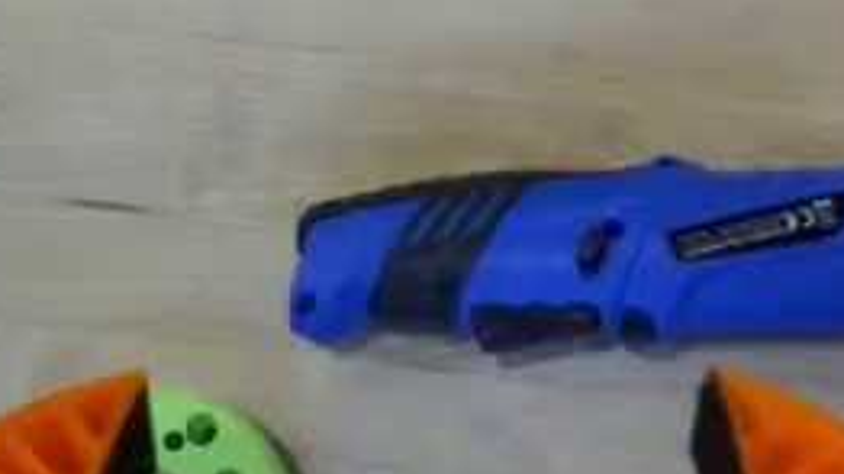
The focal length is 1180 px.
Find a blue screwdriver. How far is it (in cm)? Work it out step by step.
Pixel: (658, 253)
Edges: (705, 170), (712, 338)
Size in pixels = sqrt((712 - 705)**2 + (338 - 170)**2) = 168 px
True size ~ 4.6 cm
Distance from the camera = focal length * true size / size in pixels = 1180 * 4.6 / 168 = 32.3 cm
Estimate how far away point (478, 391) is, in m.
0.358
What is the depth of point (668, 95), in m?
0.376
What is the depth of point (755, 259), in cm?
31.0
